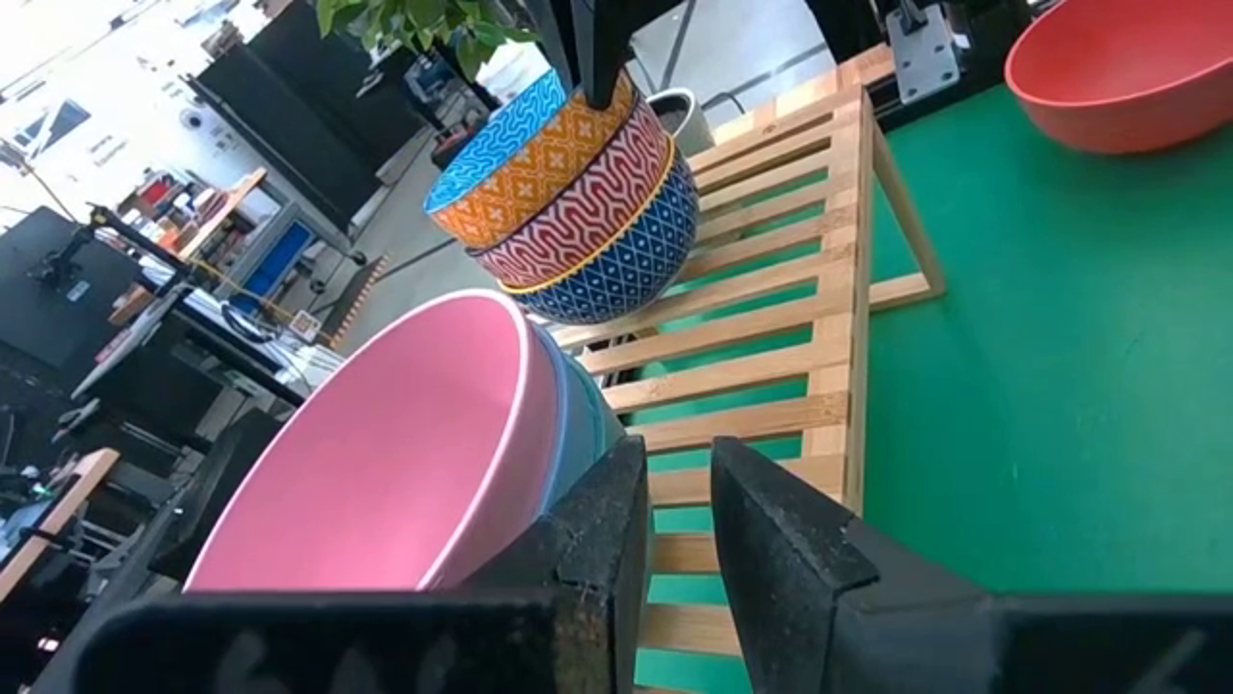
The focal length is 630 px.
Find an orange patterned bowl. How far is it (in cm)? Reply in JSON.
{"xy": [521, 162], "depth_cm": 26.2}
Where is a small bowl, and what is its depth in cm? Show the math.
Location: (592, 211)
Opposite edges: (498, 279), (666, 134)
Size in the image = √((666 - 498)² + (279 - 134)²) = 222 px
Actual size ≈ 10.6 cm
Depth = focal length · actual size / size in the image = 630 · 10.6 / 222 = 30.1 cm
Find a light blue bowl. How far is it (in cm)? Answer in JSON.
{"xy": [528, 105], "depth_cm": 33.6}
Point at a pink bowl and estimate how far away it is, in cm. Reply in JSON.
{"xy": [392, 490], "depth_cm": 25.2}
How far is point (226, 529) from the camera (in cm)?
22.0
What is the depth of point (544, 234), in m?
0.28
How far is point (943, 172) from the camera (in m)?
0.52
